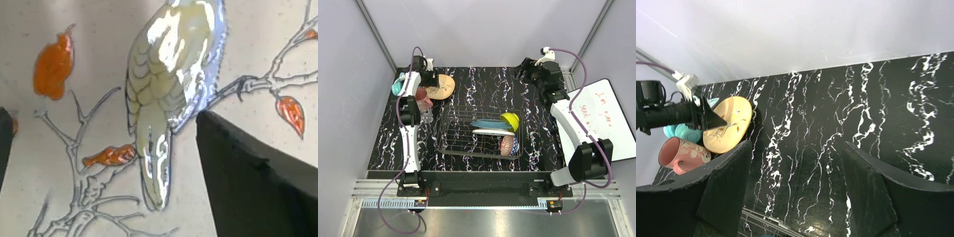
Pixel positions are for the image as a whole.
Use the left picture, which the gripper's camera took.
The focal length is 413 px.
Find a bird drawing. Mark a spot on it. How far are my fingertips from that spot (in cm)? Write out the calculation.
Where the fingertips would meet: pixel (101, 117), depth: about 14.9 cm
Bird drawing: pixel (190, 49), depth: about 15.9 cm
Ahead = object depth - fingertip depth = 15.9 - 14.9 = 1.0 cm
Right of the fingertips: about 3.4 cm
Down from the fingertips: about -2.5 cm
Straight-line distance = sqrt(ahead^2 + right^2 + down^2) = sqrt(1.0^2 + 3.4^2 + (-2.5)^2) = 4.3 cm
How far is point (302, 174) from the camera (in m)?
0.087
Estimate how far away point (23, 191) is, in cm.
15.8
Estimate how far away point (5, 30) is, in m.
0.142
